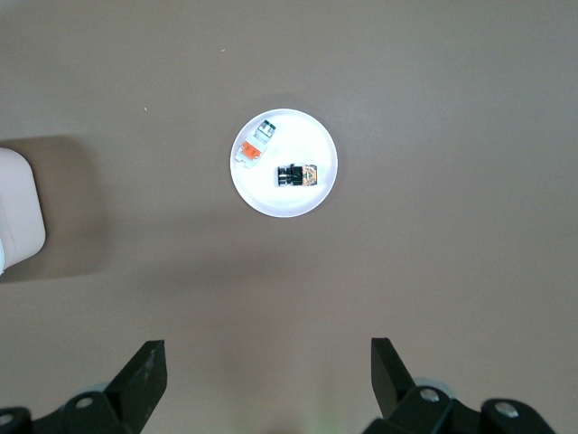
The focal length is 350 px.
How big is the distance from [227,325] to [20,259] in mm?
369

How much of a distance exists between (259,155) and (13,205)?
15.79 inches

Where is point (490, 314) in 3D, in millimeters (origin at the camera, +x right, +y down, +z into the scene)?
(376, 180, 653)

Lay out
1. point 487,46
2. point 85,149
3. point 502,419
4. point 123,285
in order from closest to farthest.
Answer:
1. point 502,419
2. point 487,46
3. point 85,149
4. point 123,285

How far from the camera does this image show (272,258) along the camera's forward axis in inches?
25.33

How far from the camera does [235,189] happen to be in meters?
0.625

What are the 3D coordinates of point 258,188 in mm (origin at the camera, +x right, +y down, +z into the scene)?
(-57, -53, 620)

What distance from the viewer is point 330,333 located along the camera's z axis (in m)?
0.665

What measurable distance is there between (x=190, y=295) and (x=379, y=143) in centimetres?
44.4

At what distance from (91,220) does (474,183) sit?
694mm

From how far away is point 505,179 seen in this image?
0.613 meters

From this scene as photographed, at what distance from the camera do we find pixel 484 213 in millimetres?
623

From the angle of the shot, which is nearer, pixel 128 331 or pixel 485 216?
pixel 485 216

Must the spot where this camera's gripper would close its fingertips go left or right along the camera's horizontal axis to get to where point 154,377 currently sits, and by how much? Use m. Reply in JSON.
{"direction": "left", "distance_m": 0.044}

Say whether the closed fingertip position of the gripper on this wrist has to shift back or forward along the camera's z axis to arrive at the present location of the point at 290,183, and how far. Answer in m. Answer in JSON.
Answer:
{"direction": "forward", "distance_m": 0.447}

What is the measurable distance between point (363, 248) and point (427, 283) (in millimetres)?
138

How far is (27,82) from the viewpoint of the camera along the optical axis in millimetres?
601

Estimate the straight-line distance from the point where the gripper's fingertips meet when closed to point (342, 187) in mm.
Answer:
482

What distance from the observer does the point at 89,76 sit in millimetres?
597

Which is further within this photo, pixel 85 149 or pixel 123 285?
pixel 123 285

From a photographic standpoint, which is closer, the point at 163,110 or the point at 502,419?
the point at 502,419

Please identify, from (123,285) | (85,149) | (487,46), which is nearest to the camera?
(487,46)

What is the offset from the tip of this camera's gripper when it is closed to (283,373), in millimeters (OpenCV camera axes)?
(-5, 244, 516)

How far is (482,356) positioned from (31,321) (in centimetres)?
87.6

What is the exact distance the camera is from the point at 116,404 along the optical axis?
0.113m

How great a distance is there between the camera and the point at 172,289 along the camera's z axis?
65.6cm

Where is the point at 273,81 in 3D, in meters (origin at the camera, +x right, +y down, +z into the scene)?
(-0.031, -0.233, 0.594)
